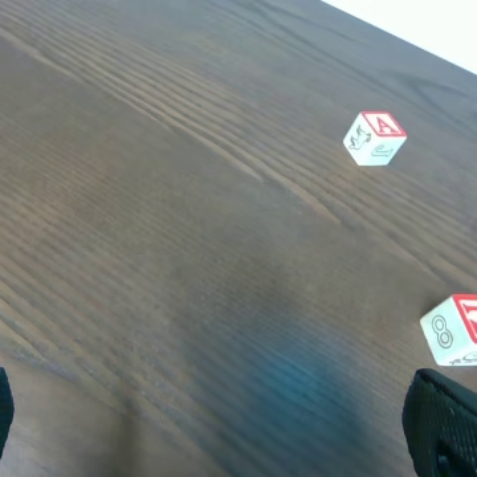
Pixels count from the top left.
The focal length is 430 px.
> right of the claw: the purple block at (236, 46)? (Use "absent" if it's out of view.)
absent
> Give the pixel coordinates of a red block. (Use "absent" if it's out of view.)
(467, 329)
